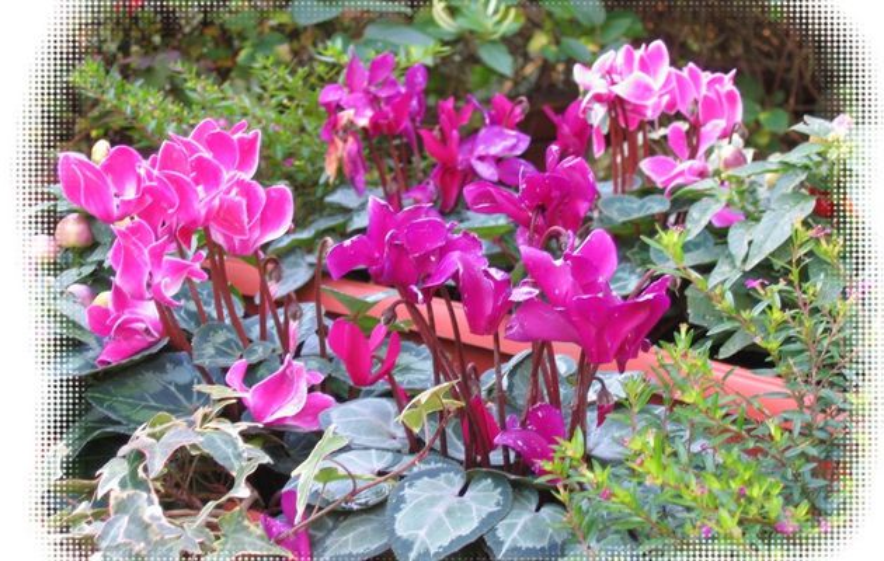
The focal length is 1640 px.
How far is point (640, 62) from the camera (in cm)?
134.8
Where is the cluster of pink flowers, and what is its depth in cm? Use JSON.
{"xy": [170, 220], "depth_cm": 103.3}
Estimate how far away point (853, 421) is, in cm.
94.1
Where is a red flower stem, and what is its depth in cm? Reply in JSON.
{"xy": [435, 368], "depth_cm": 105.3}
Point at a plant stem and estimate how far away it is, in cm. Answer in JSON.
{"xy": [368, 484], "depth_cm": 101.0}
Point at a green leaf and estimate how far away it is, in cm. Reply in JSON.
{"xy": [149, 390], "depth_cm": 113.5}
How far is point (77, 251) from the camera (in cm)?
125.3
